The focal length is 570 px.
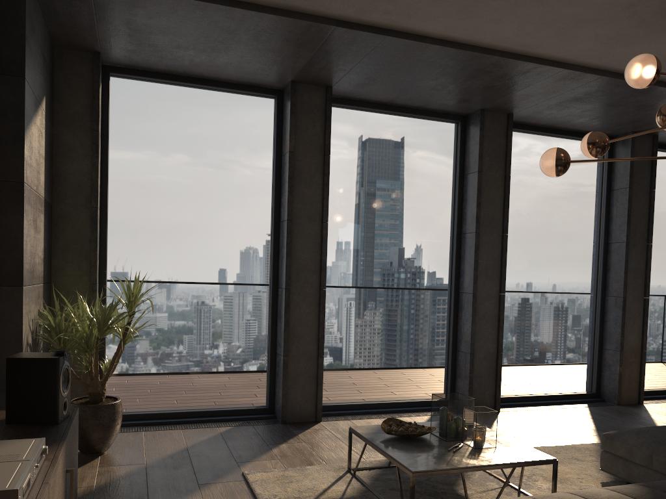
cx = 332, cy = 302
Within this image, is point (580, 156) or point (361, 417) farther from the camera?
point (580, 156)

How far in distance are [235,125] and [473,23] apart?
2.23 metres

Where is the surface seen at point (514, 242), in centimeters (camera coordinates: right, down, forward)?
(194, -64, 616)

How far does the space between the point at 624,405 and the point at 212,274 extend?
471 cm

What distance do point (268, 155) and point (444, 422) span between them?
296 centimetres

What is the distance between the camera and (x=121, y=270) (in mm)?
4877

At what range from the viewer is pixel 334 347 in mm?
5545

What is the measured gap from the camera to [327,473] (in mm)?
3773

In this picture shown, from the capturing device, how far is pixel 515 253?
617cm

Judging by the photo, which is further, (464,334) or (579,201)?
(579,201)

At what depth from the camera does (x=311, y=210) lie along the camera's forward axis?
16.8 ft

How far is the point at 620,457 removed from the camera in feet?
12.3

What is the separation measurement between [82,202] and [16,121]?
126 cm

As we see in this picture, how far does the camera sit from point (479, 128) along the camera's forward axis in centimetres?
561

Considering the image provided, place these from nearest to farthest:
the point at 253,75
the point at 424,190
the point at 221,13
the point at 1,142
the point at 1,142 → the point at 221,13 → the point at 253,75 → the point at 424,190

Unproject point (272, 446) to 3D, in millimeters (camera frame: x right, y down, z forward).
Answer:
(-467, 1112, 4412)

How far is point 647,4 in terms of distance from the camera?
354 cm

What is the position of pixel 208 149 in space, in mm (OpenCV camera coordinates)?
(-1098, -1344, 5063)

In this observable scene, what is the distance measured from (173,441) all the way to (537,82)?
4.17m

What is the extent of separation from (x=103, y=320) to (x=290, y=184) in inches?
79.0

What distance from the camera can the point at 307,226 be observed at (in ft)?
16.8

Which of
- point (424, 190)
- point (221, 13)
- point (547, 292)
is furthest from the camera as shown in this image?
point (547, 292)

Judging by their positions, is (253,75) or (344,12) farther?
(253,75)
